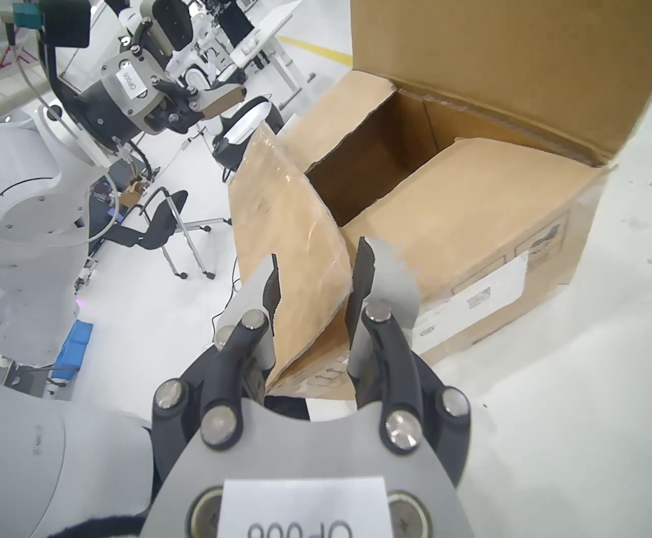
How far away from the viewer does the point at 166,256 sit, in metres? Roughly is fine. Number only. -> 2.0
I'd like to know which is nearer the camera: the point at 126,254 or the point at 428,301. -> point at 428,301
I want to know how far the point at 97,359 is from the camera. (in metres) Roughly is fine. Number only. -> 2.4
I wonder if the point at 82,500 is further away from the camera than the point at 493,252. -> yes
For this image, determine the depth of the point at 165,288. (in metres) Roughly is fine. Number only. -> 2.2
